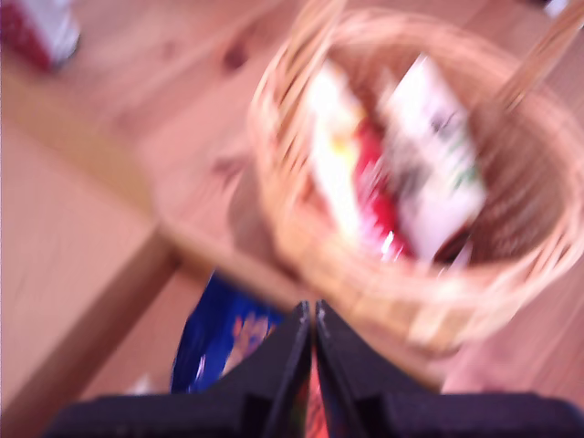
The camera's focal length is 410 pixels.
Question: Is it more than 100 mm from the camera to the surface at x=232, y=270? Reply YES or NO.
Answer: YES

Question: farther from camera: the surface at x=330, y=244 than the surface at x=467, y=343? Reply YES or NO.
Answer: NO

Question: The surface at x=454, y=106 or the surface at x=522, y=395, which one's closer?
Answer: The surface at x=522, y=395

